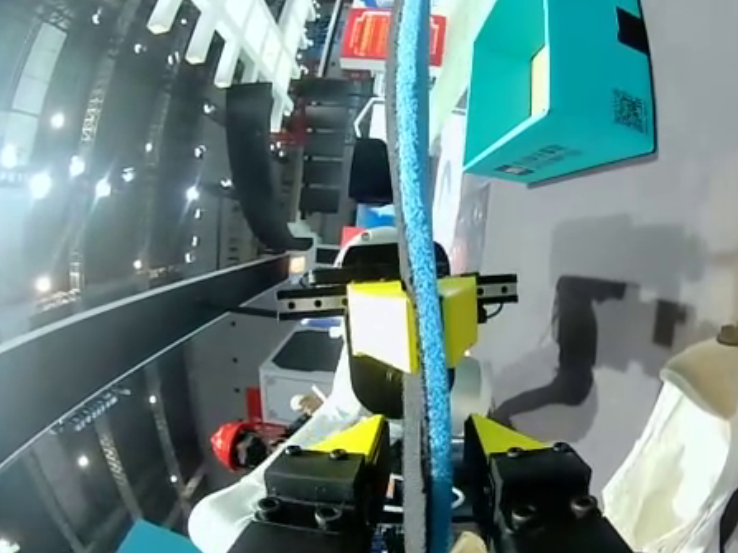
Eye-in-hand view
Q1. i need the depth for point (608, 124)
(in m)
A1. 0.261

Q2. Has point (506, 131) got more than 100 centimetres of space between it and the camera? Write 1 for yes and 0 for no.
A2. 0

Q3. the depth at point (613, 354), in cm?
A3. 32.3

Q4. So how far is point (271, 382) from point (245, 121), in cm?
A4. 509.2

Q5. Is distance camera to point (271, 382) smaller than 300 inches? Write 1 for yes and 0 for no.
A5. 1

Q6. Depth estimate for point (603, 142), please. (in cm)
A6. 29.3

